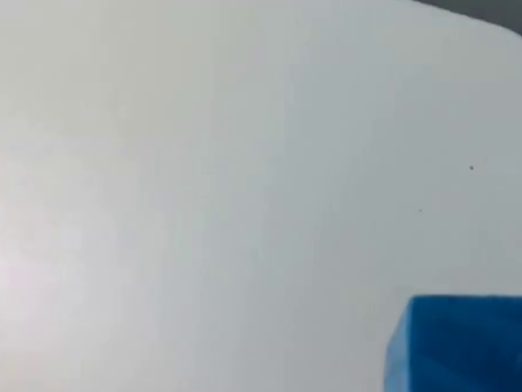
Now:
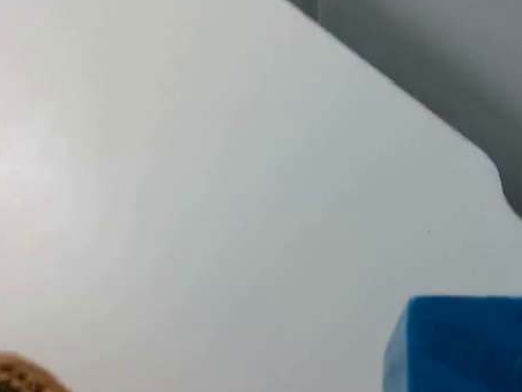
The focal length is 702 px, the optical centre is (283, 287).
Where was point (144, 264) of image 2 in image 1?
[135, 375]
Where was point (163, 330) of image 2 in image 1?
out of view
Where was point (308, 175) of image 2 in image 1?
[294, 187]
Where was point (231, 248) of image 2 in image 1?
[231, 315]
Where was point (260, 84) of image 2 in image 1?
[201, 101]
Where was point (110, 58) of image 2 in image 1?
[22, 140]
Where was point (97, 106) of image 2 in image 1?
[25, 203]
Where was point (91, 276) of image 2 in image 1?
out of view
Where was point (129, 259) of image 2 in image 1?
[116, 376]
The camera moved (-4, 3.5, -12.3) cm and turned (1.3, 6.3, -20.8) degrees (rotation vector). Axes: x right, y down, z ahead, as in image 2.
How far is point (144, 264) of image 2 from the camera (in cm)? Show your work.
Same point in image 1: (135, 375)
Lens distortion: small
Without the rotation = (135, 375) rotated by (-1.3, -6.3, 20.8) degrees = (28, 319)
Shift in x = 28 - 144 = -116 px
Pixels from centre = 28 - 283 = -255 px
Depth = (focal length × move right - pixels from centre × move ahead) / shift = (702 × (-4) - (-255) × (-12.3)) / (-116) = (-2808 - 3136.5) / (-116) = -5944.5 / (-116) = 51.2 cm
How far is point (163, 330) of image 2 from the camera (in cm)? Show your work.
Same point in image 1: out of view, so can't triangulate
Depth ≈ 48.8 cm
